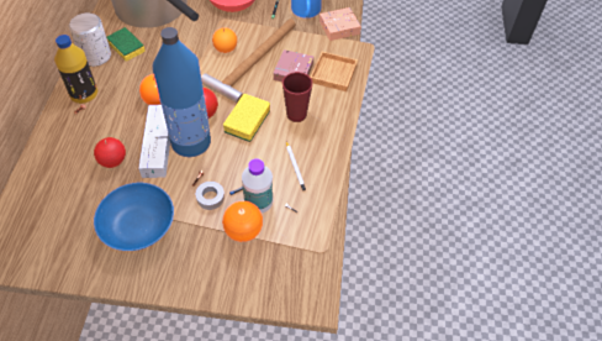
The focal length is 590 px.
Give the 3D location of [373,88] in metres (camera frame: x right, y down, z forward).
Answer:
(0.321, -0.367, 2.649)

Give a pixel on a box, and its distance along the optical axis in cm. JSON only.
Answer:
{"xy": [154, 145], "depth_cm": 124.2}

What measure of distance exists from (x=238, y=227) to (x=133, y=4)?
69.1cm

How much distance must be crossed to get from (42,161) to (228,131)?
0.404 metres

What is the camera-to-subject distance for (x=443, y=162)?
2.418 meters

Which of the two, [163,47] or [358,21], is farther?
[358,21]

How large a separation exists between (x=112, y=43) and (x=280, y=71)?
426mm

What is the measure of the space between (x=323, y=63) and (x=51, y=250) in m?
0.742

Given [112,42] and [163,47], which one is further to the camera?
[112,42]

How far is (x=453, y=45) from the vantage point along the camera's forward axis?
282.2 centimetres

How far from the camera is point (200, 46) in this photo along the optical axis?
4.840 ft

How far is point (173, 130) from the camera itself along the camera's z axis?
3.951ft

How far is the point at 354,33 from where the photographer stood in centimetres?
149.9

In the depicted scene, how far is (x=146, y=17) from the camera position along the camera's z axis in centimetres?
148.4

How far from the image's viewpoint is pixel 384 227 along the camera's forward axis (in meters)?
2.235

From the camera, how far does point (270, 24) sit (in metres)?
1.529

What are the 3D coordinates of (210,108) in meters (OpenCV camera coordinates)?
(-0.198, -0.137, 1.289)
